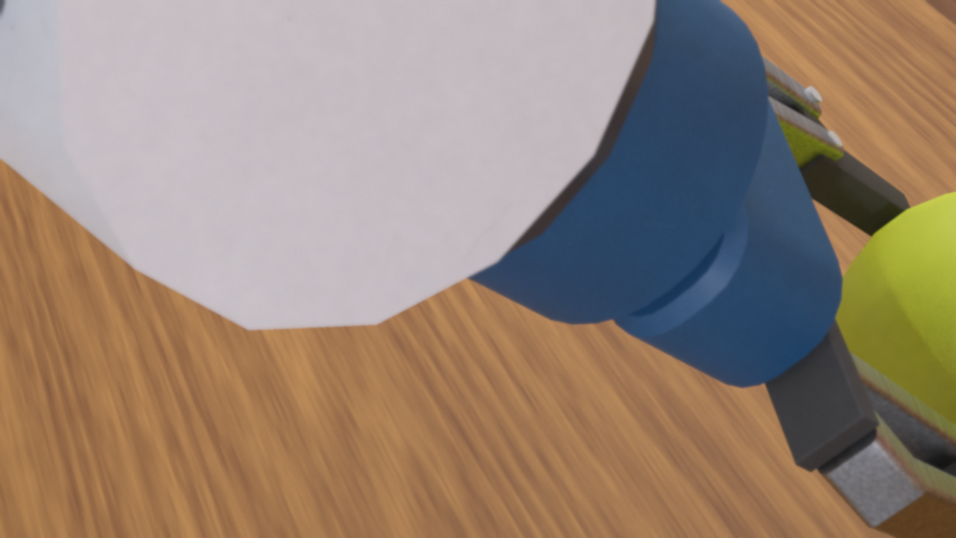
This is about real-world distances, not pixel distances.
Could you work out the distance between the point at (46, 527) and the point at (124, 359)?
8.5 cm
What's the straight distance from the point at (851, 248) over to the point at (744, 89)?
33.0 cm
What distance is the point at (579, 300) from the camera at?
38.7 cm
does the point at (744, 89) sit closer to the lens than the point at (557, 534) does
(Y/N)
Y
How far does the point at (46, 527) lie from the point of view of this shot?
63.1 cm
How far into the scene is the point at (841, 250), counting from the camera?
70.1 cm
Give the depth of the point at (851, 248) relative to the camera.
70.2 cm
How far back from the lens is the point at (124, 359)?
70.1 cm
